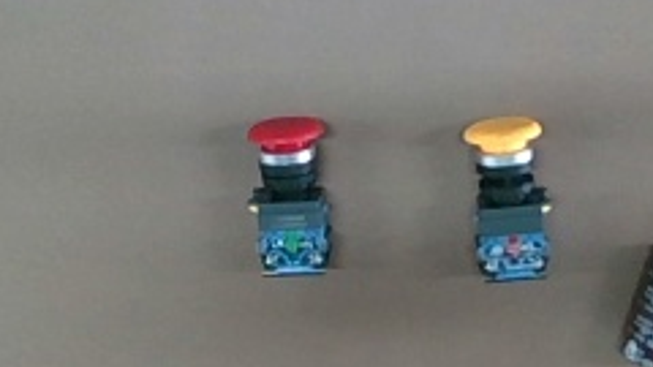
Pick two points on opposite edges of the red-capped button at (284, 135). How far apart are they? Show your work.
Real size ~ 3.7 cm
Opposite edges: (248, 135), (322, 135)
Apparent size = 322 - 248 = 74 px
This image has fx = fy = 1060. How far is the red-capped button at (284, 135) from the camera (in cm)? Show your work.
Distance from the camera = focal length * real size / apparent size = 1060 * 3.7 / 74 = 53.0 cm
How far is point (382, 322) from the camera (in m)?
0.571
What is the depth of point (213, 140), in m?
0.556
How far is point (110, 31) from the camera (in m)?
0.547
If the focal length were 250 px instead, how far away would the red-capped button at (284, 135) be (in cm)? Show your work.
Distance from the camera = focal length * real size / apparent size = 250 * 3.7 / 74 = 12.5 cm
